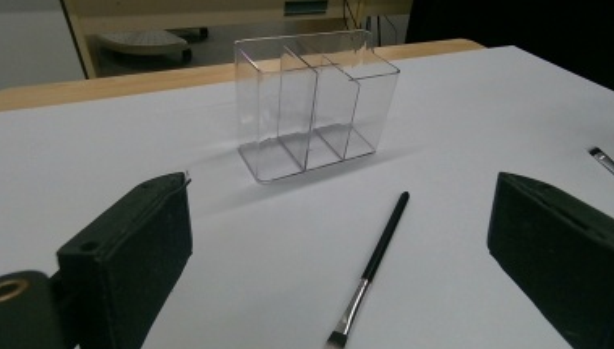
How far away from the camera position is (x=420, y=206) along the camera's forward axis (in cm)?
29.8

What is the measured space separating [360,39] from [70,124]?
0.289 meters

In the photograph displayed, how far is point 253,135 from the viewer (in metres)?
0.275

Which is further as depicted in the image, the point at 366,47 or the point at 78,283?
the point at 366,47

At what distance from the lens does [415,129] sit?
39.3 cm

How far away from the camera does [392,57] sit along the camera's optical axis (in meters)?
0.597

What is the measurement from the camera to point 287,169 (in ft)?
0.990

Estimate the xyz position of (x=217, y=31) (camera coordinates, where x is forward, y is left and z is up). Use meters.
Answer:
(2.220, 0.570, 0.912)

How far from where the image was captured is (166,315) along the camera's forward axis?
0.204m

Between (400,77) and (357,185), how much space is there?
0.253 metres

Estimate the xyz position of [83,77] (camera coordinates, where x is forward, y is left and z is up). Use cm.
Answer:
(126.6, 82.0, 35.6)

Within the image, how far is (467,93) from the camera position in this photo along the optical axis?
18.78 inches

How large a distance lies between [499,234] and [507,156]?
0.323 meters

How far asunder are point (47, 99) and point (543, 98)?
63.5 centimetres

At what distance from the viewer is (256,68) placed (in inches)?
9.22

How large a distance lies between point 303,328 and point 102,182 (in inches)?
7.76

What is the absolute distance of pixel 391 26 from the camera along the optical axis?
1931 mm

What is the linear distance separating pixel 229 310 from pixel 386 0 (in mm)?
1792

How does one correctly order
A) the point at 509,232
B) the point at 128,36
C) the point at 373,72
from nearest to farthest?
the point at 509,232 < the point at 373,72 < the point at 128,36

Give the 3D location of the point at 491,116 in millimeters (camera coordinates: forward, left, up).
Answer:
(433, -228, 72)

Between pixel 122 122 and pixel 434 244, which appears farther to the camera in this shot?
pixel 122 122

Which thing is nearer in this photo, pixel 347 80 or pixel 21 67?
pixel 347 80

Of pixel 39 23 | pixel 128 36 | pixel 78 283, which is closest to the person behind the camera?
pixel 78 283
